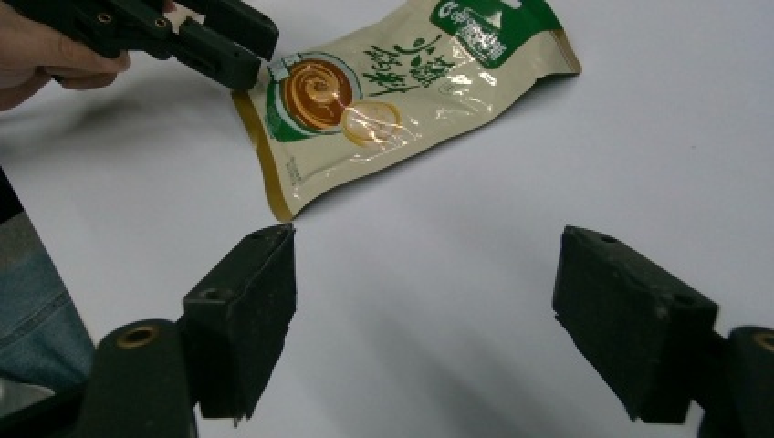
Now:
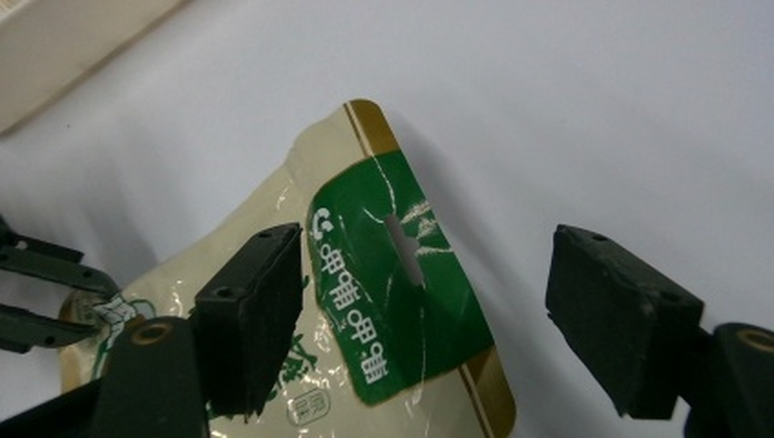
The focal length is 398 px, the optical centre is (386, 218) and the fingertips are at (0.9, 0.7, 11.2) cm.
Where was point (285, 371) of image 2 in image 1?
[431, 75]
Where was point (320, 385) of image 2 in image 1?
[459, 81]
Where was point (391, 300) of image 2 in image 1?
[502, 22]
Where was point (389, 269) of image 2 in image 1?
[497, 6]
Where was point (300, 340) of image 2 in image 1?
[442, 58]
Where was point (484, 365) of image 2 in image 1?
[561, 35]
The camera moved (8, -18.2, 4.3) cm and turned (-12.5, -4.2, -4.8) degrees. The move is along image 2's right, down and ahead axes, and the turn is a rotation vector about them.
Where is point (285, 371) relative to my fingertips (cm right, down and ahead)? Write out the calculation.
Match in image 1: (431, 75)
Lens distortion: small
Without the rotation = (431, 75) rotated by (12.5, 4.2, 4.8) degrees = (485, -30)
Shift in y = -30 - 371 = -401 px
Pixels from centre = -30 - 218 = -248 px
Depth = (focal length * move down - pixels from centre * move ahead) / shift = (398 * (-18.2) - (-248) * 4.3) / (-401) = (-7243.6 - (-1066.4)) / (-401) = -6177.2 / (-401) = 15.4 cm
Right of the camera = (x - centre x) * depth / focal length = (285 - 386) * 15.4 / 398 = -3.9 cm
Down from the camera = (y - centre y) * depth / focal length = (371 - 218) * 15.4 / 398 = 5.9 cm
From the fingertips = (right, down, depth) - fingertips = (-3.9, 5.9, 15.4) - (0.9, 0.7, 11.2) = (-4.8, 5.2, 4.2) cm
Between the fingers? no
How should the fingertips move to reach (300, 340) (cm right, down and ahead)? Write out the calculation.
Match in image 1: (442, 58)
Lens distortion: small
Without the rotation = (442, 58) rotated by (12.5, 4.2, 4.8) degrees = (500, -50)
Shift in y = -50 - 340 = -390 px
Pixels from centre = -50 - 218 = -268 px
Depth = (focal length * move down - pixels from centre * move ahead) / shift = (398 * (-18.2) - (-268) * 4.3) / (-390) = (-7243.6 - (-1152.4)) / (-390) = -6091.2 / (-390) = 15.6 cm
Right of the camera = (x - centre x) * depth / focal length = (300 - 386) * 15.6 / 398 = -3.4 cm
Down from the camera = (y - centre y) * depth / focal length = (340 - 218) * 15.6 / 398 = 4.8 cm
From the fingertips = (right, down, depth) - fingertips = (-3.4, 4.8, 15.6) - (0.9, 0.7, 11.2) = (-4.3, 4.1, 4.4) cm
Between the fingers? no
